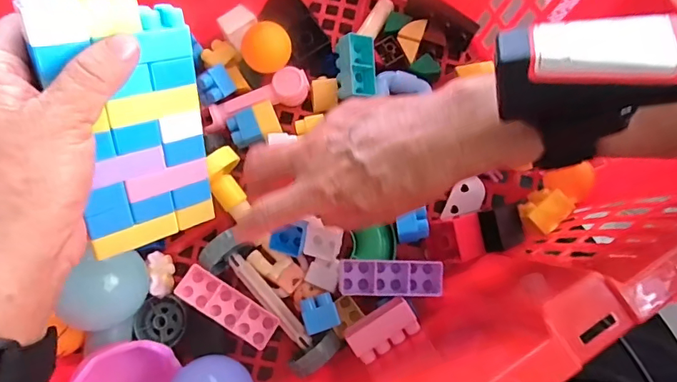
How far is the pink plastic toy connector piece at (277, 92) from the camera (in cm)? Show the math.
Opposite edges: (208, 113), (309, 81)
True span ≈ 8.2 cm
Apparent span = √((309 - 208)² + (113 - 81)²) = 106 px
Focal length ≈ 470 px
Depth = focal length × true span / apparent span = 470 × 8.2 / 106 = 36.4 cm
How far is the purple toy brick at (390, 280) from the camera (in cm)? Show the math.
Opposite edges: (338, 277), (443, 279)
True span ≈ 7.6 cm
Apparent span = √((443 - 338)² + (279 - 277)²) = 105 px
Depth = focal length × true span / apparent span = 470 × 7.6 / 105 = 34.0 cm
